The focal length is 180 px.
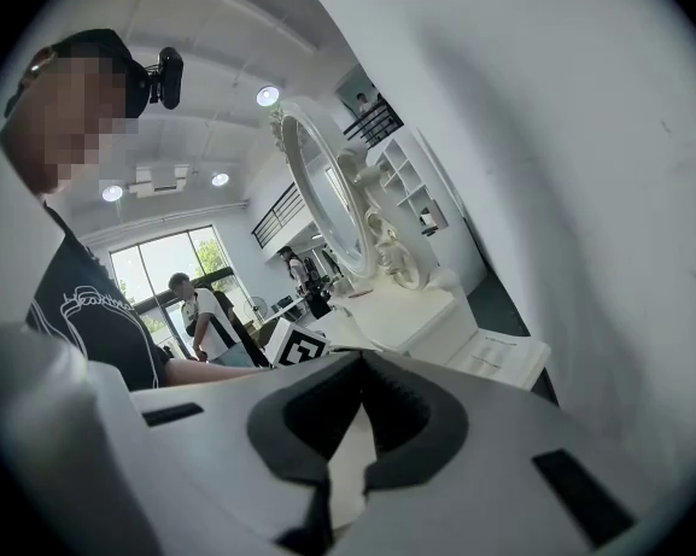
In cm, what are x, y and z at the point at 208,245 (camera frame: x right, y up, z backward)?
(-450.0, 96.5, -508.0)

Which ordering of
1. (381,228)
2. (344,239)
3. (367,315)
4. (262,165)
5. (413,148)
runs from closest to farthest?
(381,228) → (367,315) → (344,239) → (413,148) → (262,165)

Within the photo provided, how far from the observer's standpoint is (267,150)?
4405 millimetres

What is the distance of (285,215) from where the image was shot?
521.6 cm

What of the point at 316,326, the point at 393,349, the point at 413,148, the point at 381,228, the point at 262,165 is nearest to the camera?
the point at 393,349

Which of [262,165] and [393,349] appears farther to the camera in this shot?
[262,165]

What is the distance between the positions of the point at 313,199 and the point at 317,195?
3.2cm

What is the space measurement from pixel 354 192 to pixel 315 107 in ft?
0.763

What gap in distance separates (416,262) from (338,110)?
503.0 centimetres

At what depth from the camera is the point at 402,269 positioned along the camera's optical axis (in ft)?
1.169

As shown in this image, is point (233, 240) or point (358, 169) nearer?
point (358, 169)

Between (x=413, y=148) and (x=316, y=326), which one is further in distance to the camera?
(x=413, y=148)

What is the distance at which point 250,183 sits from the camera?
17.431 ft

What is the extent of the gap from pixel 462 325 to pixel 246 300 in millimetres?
6269

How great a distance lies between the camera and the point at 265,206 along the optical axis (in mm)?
5411

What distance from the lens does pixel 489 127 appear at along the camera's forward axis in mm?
278

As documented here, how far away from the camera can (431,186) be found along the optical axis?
5.734 feet

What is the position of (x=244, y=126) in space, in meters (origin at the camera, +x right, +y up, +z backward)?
(-2.878, 3.981, -3.634)

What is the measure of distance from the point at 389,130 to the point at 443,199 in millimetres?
2621

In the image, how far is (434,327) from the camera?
9.93 inches

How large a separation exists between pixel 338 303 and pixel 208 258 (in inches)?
242.39

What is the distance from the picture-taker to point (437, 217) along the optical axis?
6.057 ft

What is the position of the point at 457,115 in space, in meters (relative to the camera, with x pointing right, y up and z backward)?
(0.352, 0.530, -0.402)
